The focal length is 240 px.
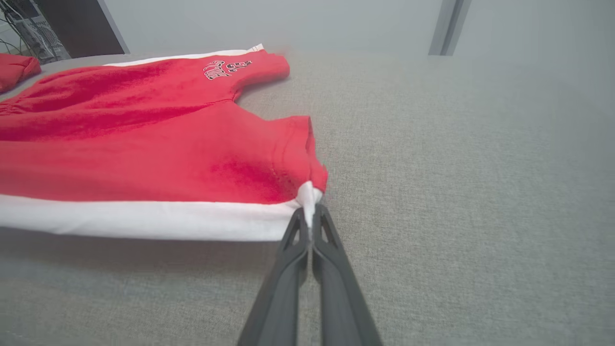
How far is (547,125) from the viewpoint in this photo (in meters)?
0.215

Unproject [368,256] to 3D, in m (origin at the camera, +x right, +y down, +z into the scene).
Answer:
(0.036, 0.038, 0.141)

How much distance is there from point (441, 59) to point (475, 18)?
0.367 m

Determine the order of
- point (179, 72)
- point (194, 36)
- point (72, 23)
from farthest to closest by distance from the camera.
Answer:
point (72, 23) → point (194, 36) → point (179, 72)

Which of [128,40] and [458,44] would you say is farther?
[128,40]

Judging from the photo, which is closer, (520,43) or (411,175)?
(411,175)

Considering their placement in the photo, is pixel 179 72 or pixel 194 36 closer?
pixel 179 72

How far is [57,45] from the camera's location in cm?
107.0

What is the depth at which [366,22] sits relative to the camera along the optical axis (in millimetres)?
590

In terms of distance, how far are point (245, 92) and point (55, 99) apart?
194mm

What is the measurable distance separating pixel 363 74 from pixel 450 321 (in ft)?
0.926

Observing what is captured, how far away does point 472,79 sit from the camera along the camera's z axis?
0.284 meters

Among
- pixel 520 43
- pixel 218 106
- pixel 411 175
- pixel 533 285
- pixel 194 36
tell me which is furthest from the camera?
pixel 194 36

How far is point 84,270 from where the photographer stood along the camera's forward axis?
0.149m

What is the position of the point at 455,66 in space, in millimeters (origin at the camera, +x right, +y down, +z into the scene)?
(202, -174, 316)

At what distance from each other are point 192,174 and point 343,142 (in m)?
0.124

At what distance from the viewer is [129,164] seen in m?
0.181

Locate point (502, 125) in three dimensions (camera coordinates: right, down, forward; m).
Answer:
(0.182, -0.063, 0.214)

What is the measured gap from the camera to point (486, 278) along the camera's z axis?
0.426ft

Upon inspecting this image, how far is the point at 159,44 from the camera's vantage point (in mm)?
731

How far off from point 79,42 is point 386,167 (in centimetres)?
180.0

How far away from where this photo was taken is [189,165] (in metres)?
0.182

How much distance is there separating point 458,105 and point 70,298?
1.161 feet
